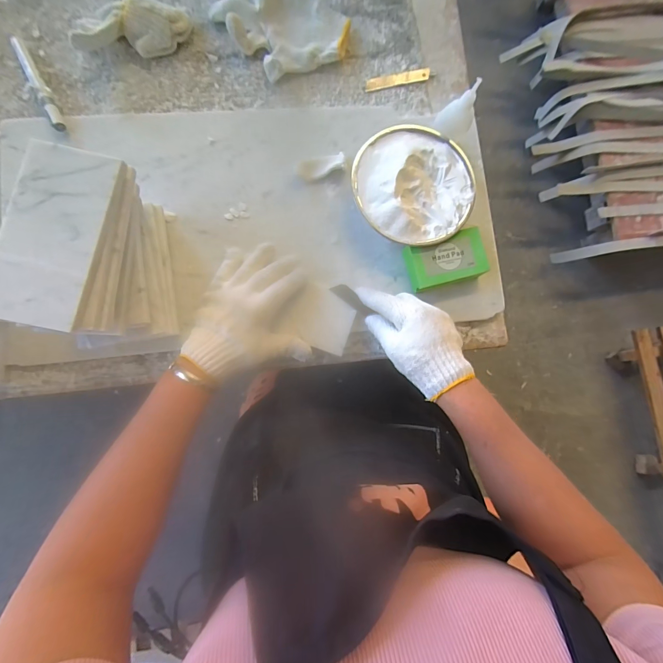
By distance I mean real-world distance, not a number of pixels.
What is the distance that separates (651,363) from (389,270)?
1.477m

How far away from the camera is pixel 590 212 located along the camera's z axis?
127.8 centimetres

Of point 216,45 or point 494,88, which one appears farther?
point 494,88

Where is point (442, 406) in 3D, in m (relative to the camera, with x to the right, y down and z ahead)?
(0.114, 0.077, 0.349)

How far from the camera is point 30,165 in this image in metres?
0.283

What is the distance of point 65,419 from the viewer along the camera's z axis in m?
1.064

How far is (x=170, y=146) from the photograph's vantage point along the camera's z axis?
428 millimetres

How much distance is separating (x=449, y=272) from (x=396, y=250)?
7.1cm

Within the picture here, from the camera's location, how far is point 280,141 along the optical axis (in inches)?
17.28

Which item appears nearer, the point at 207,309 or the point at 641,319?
the point at 207,309

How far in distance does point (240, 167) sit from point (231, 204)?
0.050 m

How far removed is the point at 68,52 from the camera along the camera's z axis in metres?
0.441

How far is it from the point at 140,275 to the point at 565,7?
1.749 meters

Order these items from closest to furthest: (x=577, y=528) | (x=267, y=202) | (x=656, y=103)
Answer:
(x=577, y=528), (x=267, y=202), (x=656, y=103)

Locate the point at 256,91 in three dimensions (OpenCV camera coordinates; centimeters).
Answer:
(-10.0, -32.1, 45.3)

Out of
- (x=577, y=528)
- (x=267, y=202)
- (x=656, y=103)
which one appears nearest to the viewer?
(x=577, y=528)

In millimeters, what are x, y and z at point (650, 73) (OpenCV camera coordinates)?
(1084, -877, 1153)

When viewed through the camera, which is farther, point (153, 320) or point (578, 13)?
point (578, 13)

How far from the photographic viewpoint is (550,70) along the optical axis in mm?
1152

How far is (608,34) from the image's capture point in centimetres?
119.0

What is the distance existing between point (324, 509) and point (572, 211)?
152.2 cm

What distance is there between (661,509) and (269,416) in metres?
1.705

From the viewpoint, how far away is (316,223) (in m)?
0.429
